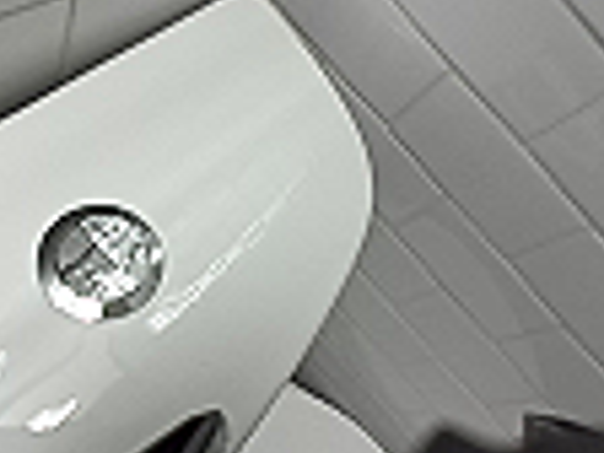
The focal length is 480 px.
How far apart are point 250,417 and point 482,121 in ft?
0.858

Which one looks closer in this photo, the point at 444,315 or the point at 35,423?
the point at 35,423

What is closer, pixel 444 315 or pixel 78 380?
pixel 78 380

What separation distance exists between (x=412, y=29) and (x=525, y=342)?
11.76 inches

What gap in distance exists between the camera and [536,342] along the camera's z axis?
0.448m

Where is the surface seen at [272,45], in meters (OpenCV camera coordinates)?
(-0.021, -0.129, 0.346)

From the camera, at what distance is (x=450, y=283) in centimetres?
46.8

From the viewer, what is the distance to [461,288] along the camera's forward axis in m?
0.464

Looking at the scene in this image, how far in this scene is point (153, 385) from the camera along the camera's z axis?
0.726 ft

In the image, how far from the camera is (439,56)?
0.352m

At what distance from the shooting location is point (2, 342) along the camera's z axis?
200 millimetres

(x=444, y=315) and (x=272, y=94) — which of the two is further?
(x=444, y=315)

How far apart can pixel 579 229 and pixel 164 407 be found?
314 mm

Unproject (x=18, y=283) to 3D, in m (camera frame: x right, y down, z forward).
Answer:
(-0.129, 0.026, 0.212)

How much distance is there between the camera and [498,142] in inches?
14.24

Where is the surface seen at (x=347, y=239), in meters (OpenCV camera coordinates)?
(0.028, 0.009, 0.306)

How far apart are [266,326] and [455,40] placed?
23.4 cm

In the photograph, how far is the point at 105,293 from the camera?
8.95 inches

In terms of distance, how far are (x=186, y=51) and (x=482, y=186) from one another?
244 mm

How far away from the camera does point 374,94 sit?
1.309 feet

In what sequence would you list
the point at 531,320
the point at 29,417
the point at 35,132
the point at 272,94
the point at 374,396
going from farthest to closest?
the point at 374,396, the point at 531,320, the point at 272,94, the point at 35,132, the point at 29,417

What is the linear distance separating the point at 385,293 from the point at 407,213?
12.1 centimetres

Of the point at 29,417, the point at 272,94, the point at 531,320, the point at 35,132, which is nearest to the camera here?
the point at 29,417
